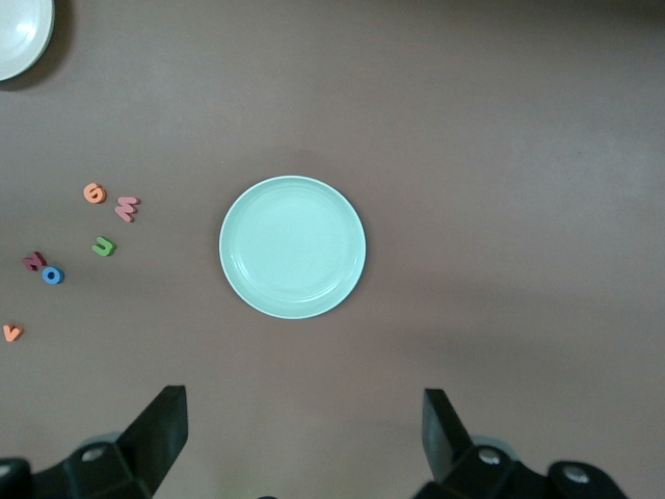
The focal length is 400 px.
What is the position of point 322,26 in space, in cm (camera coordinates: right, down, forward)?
(-1.6, -29.1, 51.8)

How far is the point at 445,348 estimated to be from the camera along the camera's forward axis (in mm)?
602

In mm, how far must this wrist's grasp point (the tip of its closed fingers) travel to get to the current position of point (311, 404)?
492

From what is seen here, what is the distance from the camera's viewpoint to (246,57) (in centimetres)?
52.5

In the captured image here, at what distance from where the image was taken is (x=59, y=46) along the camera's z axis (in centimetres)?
52.4

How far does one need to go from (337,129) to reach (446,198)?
0.178 meters

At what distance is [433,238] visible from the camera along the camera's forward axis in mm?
571

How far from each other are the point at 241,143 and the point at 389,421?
470 millimetres

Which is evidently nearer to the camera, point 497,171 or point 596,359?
point 497,171

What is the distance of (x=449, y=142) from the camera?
21.49 inches

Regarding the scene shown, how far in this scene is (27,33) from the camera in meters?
0.511

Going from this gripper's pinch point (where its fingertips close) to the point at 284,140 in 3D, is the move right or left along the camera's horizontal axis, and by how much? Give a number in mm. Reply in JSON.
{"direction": "left", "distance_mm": 58}

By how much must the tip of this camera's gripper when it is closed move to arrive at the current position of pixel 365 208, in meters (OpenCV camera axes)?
(0.053, -0.119, 0.399)

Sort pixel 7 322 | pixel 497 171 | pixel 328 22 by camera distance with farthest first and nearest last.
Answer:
pixel 7 322 → pixel 497 171 → pixel 328 22

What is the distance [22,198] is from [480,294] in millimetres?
669

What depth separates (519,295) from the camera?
1.922 ft

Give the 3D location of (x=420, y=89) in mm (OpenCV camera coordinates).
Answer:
(113, -214, 533)

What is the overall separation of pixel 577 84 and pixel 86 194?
68.6cm

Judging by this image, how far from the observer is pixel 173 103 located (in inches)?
21.15

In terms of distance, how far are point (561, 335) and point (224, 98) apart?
0.591 metres

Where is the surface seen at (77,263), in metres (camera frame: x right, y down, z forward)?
(-0.375, 0.018, 0.581)

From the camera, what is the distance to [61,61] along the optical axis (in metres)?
0.527

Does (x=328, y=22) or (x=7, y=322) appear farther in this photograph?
(x=7, y=322)

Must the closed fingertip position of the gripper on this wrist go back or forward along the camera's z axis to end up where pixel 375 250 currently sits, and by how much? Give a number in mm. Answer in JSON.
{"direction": "forward", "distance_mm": 411}

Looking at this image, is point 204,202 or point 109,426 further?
point 109,426

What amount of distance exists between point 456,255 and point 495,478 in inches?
19.73

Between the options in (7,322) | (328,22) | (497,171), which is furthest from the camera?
(7,322)
